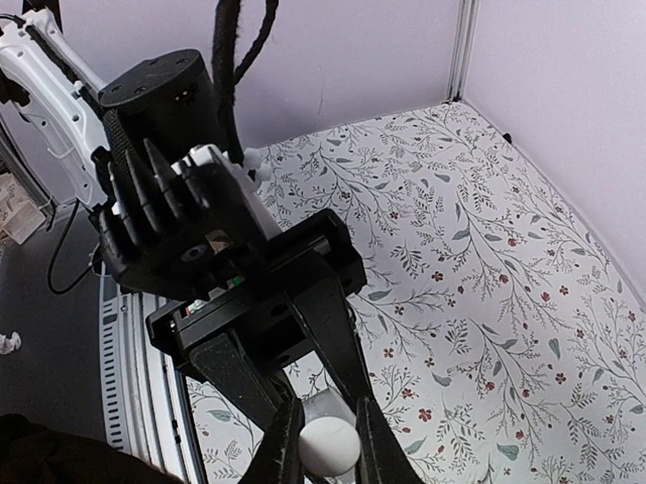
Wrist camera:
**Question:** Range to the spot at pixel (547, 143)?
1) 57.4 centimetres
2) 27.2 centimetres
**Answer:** 1

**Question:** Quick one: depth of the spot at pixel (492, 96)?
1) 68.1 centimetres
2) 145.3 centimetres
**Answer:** 1

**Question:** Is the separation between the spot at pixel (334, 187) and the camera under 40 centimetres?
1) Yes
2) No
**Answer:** 2

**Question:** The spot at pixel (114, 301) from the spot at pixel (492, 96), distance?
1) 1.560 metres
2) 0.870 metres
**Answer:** 2

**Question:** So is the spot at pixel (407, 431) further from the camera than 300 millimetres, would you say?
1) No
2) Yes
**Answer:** 2

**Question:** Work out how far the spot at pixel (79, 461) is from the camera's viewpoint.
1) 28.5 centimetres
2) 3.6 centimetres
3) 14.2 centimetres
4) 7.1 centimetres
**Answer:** 1

